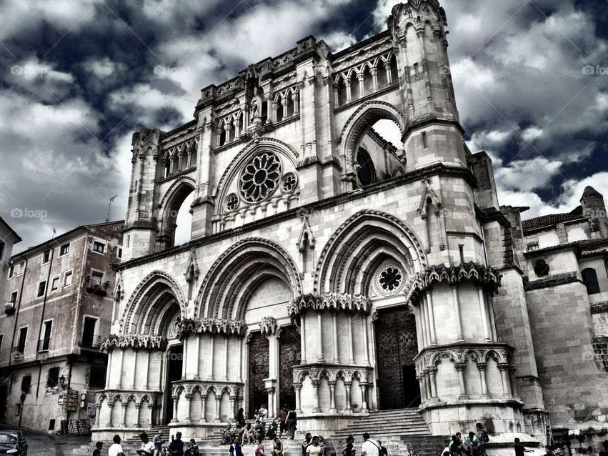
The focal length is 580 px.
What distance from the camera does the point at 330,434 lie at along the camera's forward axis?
1919cm

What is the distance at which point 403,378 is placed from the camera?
66.9 ft

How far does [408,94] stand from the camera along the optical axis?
22.4m

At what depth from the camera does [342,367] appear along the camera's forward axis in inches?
794

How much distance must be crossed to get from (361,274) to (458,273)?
4.40 m

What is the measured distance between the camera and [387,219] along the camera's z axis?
20533 mm

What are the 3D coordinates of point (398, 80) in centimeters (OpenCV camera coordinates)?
(392, -614, 2399)

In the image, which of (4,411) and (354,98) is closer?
(354,98)

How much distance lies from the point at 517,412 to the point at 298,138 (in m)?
14.6

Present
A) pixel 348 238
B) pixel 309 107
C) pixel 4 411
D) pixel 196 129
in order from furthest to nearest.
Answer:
pixel 4 411
pixel 196 129
pixel 309 107
pixel 348 238

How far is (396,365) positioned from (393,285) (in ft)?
9.44

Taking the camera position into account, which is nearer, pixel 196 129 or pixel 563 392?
pixel 563 392

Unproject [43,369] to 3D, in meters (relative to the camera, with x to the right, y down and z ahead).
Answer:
(-16.52, 8.96, 36.50)

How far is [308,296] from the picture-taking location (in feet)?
68.7

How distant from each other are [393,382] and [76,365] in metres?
22.6

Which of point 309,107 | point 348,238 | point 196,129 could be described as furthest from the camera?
point 196,129

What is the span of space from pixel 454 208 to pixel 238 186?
38.7ft

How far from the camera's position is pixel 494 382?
17282 millimetres

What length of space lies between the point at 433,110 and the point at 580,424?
13259mm

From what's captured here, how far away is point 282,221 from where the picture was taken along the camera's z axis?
23589mm

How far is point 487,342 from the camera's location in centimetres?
1775

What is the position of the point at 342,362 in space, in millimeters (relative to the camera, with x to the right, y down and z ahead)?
(1373, 4792, 20508)
